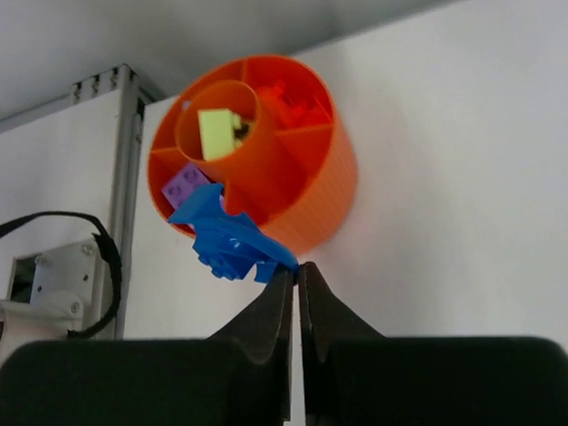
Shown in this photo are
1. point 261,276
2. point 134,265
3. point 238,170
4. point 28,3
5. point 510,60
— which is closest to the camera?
point 261,276

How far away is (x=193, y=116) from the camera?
0.901 feet

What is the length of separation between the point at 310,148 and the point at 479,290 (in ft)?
0.507

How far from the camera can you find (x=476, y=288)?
27.0 centimetres

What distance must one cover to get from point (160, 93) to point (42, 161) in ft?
0.589

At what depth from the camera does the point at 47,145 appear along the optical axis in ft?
1.646

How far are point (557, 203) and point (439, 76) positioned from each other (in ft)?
0.484

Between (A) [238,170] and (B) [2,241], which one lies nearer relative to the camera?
(A) [238,170]

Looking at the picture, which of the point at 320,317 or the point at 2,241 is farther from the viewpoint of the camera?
the point at 2,241

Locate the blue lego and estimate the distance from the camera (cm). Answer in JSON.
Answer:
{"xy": [231, 244], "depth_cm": 13.2}

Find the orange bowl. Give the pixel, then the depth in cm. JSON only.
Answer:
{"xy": [322, 183], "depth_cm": 24.9}

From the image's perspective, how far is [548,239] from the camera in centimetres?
26.4

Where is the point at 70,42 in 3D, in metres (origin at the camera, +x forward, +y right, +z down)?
(0.493, -0.262, -0.209)

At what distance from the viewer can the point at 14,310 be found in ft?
1.087

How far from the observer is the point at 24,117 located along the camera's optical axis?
564 mm

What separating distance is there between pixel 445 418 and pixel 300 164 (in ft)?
0.886

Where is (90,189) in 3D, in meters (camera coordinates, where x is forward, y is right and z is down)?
(0.442, -0.212, -0.025)

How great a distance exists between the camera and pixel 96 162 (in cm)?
45.5

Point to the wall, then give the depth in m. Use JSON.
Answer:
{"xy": [176, 8], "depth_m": 0.462}

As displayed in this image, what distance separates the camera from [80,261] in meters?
0.399
